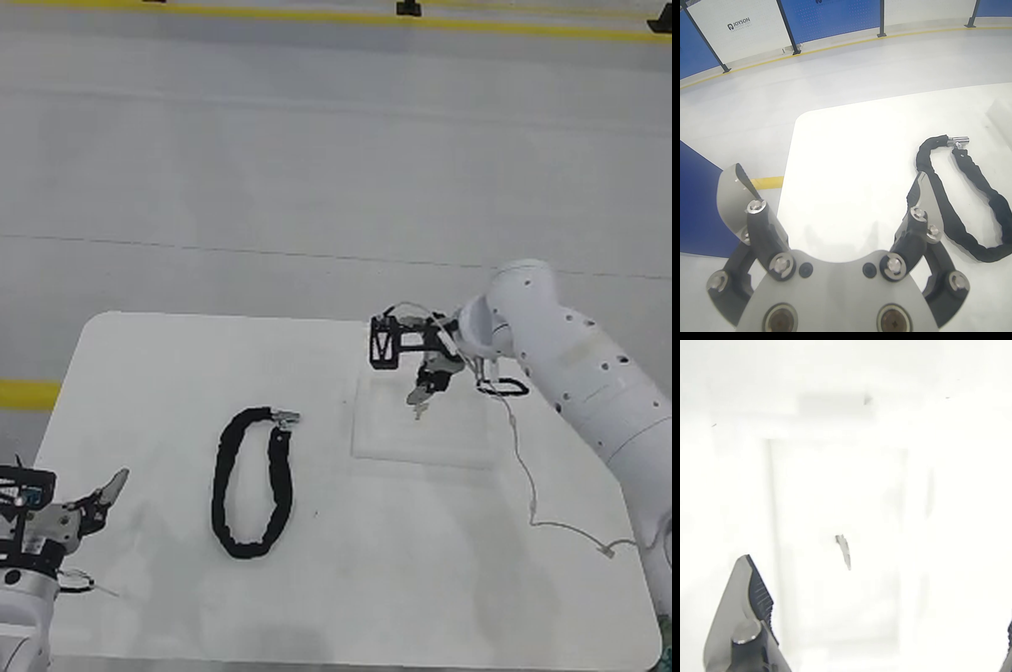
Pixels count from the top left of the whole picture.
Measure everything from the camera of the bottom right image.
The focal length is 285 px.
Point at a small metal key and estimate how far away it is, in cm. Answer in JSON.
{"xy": [843, 549], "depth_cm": 28.5}
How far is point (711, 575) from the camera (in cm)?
27.1
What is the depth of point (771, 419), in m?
0.245
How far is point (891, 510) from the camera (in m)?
0.280
